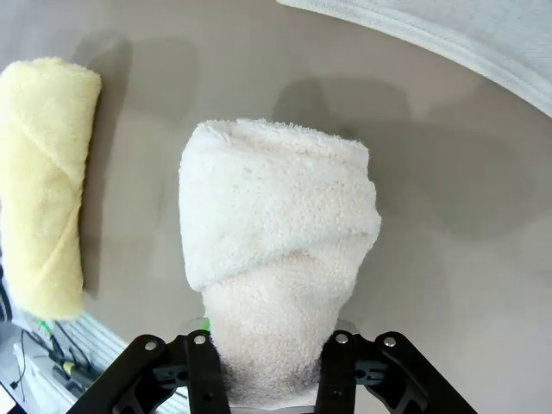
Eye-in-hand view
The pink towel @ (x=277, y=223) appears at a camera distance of 8.9 cm.
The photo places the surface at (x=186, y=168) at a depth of 9.9 cm.
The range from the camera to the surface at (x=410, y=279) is 16.8 cm.
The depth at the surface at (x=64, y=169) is 17.8 cm.
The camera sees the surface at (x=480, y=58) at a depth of 12.0 cm.
